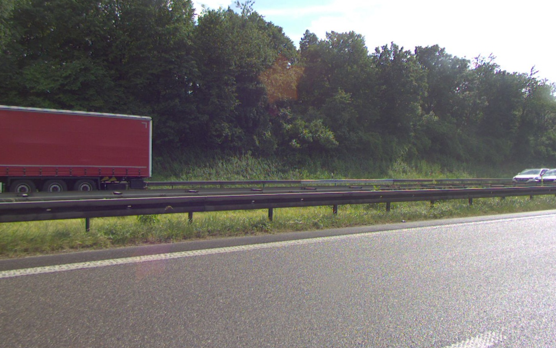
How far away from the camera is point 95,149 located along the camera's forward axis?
726 inches

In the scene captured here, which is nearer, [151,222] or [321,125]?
[151,222]

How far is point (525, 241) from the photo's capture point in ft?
26.4

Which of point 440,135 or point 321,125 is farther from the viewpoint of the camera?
point 440,135

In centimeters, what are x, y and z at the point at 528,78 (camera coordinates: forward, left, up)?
(7065, -4083, 1507)

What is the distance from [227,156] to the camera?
127 feet

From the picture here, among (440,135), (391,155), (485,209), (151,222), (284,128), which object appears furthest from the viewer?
(440,135)

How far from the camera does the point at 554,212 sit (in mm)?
12739

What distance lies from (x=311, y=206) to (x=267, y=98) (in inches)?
1482

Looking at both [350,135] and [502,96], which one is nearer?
[350,135]

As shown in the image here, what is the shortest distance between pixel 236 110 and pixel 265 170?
22.7 feet

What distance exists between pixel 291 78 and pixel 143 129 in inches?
1111

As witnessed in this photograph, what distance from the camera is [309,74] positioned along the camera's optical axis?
52781 mm

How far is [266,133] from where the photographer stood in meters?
42.0

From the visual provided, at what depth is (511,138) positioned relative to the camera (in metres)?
68.6

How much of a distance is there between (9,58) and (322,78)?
1407 inches

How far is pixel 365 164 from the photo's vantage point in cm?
4800

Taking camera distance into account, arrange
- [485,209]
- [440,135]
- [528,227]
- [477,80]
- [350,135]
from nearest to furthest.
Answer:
[528,227] < [485,209] < [350,135] < [440,135] < [477,80]

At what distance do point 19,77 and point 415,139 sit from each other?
153ft

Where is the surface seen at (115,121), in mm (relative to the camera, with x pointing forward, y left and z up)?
(19051, 7977, 2462)

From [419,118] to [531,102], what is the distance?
85.1ft

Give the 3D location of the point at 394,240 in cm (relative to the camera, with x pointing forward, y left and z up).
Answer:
(754, -206, -113)

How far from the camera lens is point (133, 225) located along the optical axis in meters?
7.23
